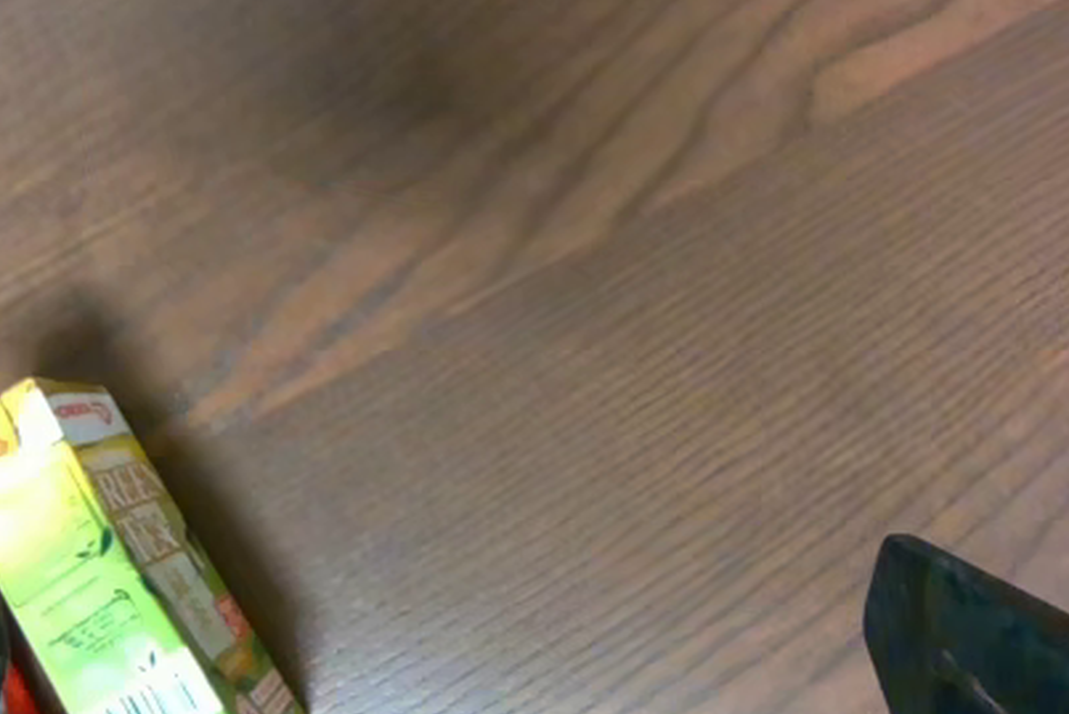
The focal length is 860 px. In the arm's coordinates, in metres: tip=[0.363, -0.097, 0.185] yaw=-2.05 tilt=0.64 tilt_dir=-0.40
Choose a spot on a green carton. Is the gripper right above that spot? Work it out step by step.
Green carton: at (118, 598)
Where the gripper would land: (450, 541)
Gap right in the image ≈ -0.089 m
Gap up in the image ≈ -0.013 m
Image right, in the arm's axes = (cos(yaw), sin(yaw)) = (cos(-2.05), sin(-2.05)) = (-0.461, -0.887)
Image up, in the arm's axes = (-sin(yaw), cos(yaw)) = (0.887, -0.461)
Move = gap right × image right + gap up × image up = -0.089 × (-0.461, -0.887) + (-0.013) × (0.887, -0.461) = (0.029, 0.085) m
New position = tip + move = (0.363, -0.097) + (0.029, 0.085) = (0.392, -0.012) m
Distance to move = √(0.029² + 0.085²) = 0.090 m
Lined up (within 0.02 m)? 0.090 ≥ 0.02, so no
